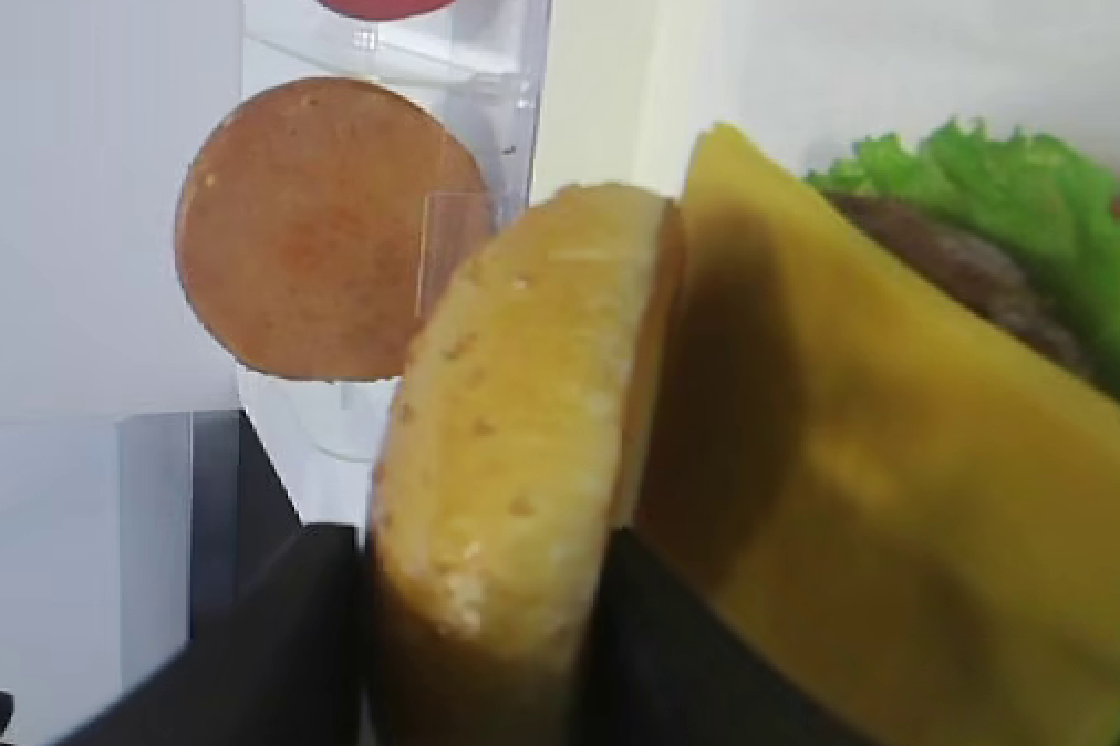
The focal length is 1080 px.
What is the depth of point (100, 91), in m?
0.732
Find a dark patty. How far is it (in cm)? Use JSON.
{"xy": [959, 262], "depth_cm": 13.0}
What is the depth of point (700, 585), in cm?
17.0
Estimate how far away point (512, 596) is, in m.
0.098
